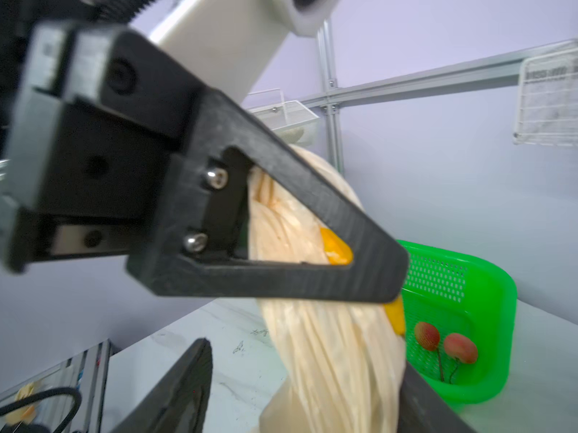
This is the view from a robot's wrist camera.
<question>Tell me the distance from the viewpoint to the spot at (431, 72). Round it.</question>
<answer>approx. 45 centimetres</answer>
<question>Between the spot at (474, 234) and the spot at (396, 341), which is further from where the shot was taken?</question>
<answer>the spot at (474, 234)</answer>
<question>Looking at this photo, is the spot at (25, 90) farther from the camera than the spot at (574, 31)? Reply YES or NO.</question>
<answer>NO</answer>
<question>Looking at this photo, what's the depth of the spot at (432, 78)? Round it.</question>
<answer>approx. 45 centimetres</answer>
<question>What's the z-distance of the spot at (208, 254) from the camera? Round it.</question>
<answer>approx. 9 centimetres</answer>
